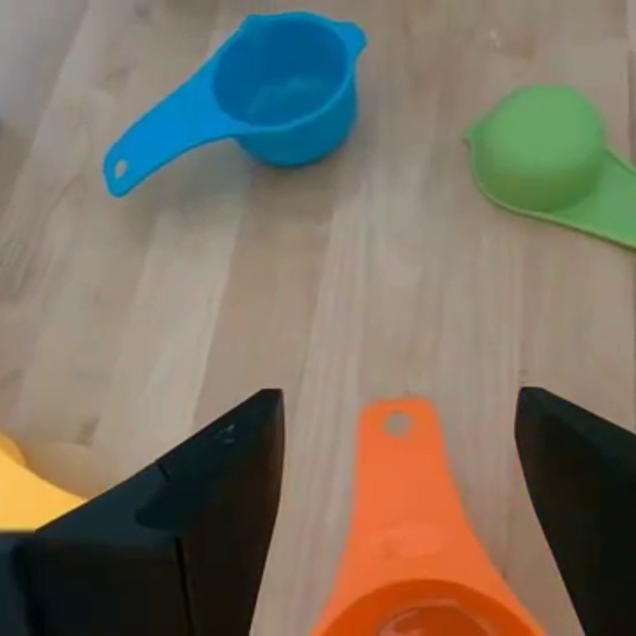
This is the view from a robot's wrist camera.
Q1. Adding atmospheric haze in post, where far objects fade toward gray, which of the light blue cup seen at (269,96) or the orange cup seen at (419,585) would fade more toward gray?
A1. the light blue cup

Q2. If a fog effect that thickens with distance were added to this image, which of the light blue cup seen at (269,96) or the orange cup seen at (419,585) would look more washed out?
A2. the light blue cup

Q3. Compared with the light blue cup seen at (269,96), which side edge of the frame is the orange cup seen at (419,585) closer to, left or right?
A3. right

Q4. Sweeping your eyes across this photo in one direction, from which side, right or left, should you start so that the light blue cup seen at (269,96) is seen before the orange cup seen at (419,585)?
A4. left

